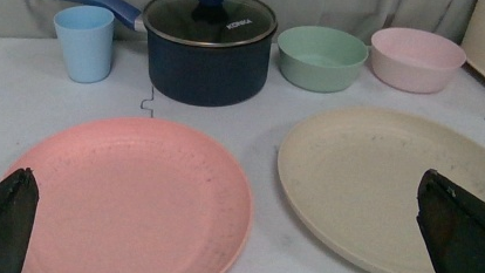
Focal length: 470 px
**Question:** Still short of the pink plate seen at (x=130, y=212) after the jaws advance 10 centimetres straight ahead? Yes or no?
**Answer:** yes

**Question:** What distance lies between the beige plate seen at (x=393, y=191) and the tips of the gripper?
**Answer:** 41 centimetres

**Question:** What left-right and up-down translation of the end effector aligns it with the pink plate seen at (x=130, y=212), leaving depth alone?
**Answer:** 5 centimetres left, then 25 centimetres down

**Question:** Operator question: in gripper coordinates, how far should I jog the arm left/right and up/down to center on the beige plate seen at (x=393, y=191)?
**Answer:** 20 centimetres right, then 25 centimetres down

